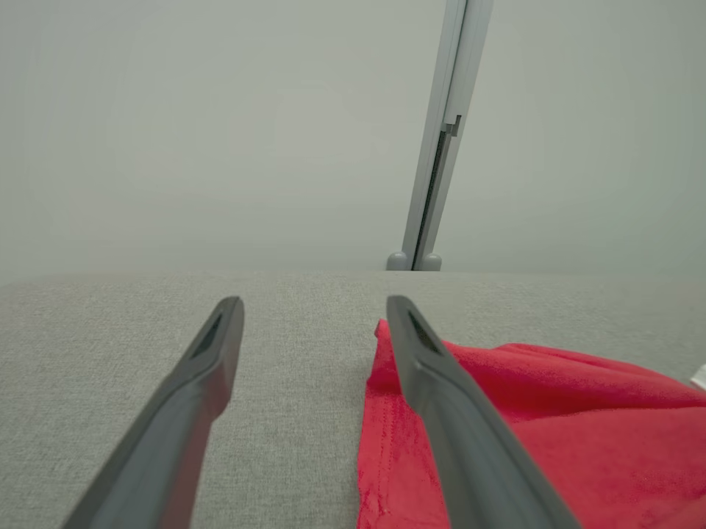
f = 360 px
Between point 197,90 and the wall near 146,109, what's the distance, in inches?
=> Roughly 4 in.
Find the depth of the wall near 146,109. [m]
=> Roughly 0.58 m.
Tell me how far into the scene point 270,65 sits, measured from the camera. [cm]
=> Roughly 57 cm.
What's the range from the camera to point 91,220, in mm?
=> Roughly 647 mm.
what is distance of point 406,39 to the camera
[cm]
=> Roughly 58 cm.
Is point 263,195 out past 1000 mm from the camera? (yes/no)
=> No.
